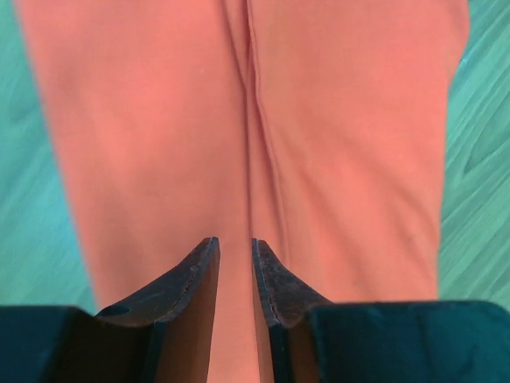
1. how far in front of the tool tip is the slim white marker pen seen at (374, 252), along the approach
not in view
